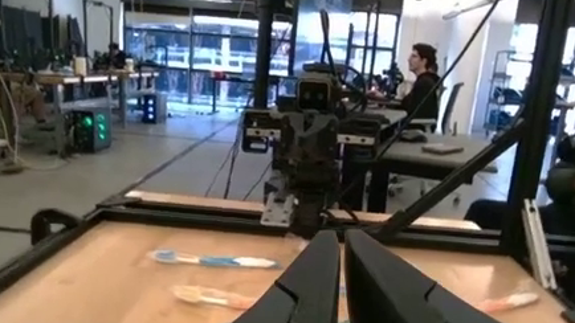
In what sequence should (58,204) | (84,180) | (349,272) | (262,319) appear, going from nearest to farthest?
(262,319) → (349,272) → (58,204) → (84,180)

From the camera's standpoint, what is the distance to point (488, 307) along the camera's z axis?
1.797 feet

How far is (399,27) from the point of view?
5324 mm

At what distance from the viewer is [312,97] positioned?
589 mm

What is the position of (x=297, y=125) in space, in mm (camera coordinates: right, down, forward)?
(13, -47, 556)

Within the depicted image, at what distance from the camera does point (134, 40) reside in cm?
571.8

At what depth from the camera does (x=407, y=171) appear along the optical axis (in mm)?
1273

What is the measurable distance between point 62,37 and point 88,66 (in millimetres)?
440

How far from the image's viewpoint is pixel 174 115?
5991mm

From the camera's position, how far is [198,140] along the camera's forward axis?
532.3 cm

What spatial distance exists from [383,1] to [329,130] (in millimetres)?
5326

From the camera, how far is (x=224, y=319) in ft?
1.606

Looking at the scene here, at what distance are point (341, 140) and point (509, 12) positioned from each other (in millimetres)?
5351

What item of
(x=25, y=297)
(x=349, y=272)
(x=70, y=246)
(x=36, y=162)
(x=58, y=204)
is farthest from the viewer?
(x=36, y=162)

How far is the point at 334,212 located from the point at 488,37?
503.4 centimetres

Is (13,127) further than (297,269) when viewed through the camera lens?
Yes

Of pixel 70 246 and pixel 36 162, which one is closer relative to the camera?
pixel 70 246

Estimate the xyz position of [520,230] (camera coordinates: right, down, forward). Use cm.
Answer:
(39.4, 11.8, 71.2)

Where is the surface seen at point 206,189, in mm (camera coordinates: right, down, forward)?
(-682, 240, 3633)

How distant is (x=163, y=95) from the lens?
5.746 metres

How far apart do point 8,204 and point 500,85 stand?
5031mm

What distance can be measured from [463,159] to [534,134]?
59.3 centimetres

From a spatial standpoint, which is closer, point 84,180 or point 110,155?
point 84,180
